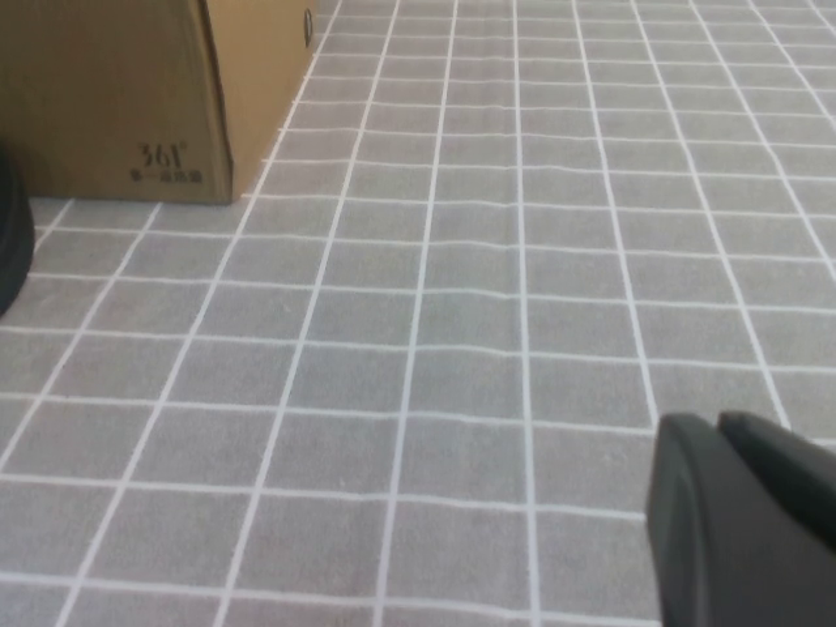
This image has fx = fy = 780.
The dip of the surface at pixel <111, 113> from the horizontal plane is 88 degrees.
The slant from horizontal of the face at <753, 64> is 0 degrees.
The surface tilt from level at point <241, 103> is 87 degrees.
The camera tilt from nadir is 50 degrees.
